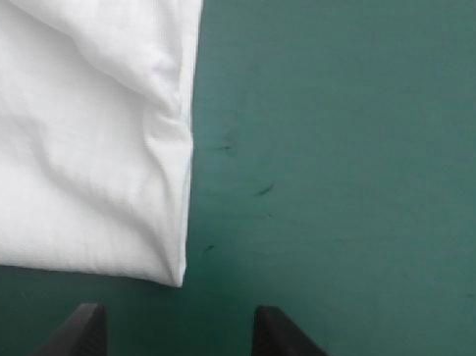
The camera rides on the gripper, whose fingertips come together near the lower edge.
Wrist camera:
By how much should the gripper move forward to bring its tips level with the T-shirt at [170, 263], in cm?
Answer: 5.9 centimeters
